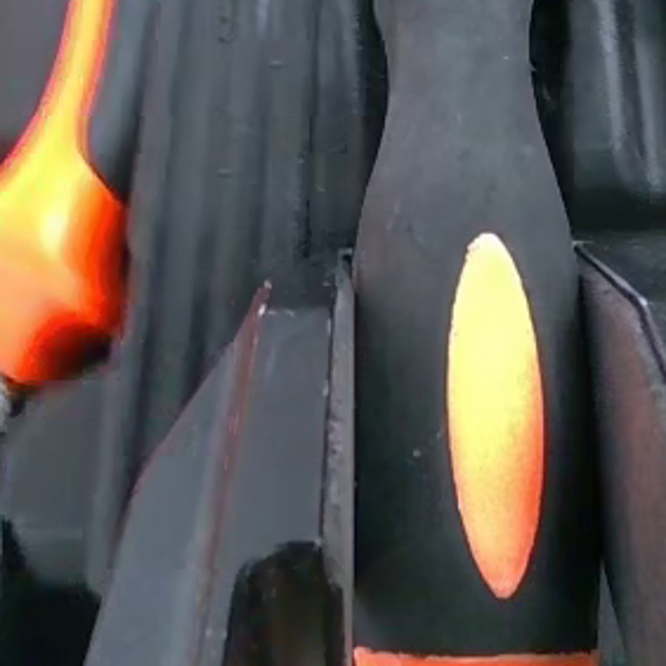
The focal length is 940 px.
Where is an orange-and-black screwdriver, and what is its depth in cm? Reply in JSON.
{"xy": [468, 369], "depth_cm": 7.9}
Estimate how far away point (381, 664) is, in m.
0.08
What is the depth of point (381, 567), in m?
0.08
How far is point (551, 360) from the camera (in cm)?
8.2
